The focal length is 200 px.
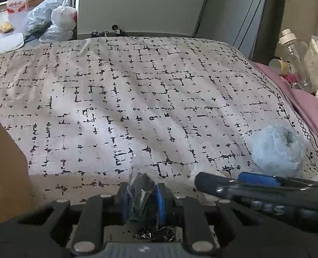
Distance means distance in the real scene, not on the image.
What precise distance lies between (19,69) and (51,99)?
133 millimetres

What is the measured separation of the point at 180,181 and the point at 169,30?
1509mm

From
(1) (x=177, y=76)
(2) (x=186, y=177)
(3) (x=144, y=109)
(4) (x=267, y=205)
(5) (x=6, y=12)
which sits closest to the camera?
(4) (x=267, y=205)

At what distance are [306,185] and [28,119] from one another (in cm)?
35.9

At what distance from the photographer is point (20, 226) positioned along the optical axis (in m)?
0.056

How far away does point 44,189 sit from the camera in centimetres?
19.5

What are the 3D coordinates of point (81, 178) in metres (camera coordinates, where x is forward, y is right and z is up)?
(0.216, -0.088, -0.057)

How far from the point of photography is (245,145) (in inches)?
12.59

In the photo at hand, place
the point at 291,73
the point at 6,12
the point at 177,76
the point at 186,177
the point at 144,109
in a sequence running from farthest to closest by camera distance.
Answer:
the point at 6,12 > the point at 291,73 > the point at 177,76 > the point at 144,109 > the point at 186,177

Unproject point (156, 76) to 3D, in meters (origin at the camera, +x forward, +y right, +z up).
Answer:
(0.385, -0.005, 0.102)

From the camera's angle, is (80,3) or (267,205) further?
(80,3)

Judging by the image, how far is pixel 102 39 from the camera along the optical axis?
0.433 meters

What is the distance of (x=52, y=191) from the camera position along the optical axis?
0.641ft

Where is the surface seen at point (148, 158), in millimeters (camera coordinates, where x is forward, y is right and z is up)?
(253, -12, -37)

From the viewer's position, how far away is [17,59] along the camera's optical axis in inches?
13.10

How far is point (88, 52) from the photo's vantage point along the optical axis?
1.284 feet

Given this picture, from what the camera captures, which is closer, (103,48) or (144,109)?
(144,109)

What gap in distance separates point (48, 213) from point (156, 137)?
0.215m

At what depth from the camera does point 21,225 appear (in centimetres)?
5.7

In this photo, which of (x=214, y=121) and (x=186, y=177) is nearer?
(x=186, y=177)

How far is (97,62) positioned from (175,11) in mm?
1280

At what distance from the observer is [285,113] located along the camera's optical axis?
1.263 feet

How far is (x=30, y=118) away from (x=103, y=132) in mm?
117
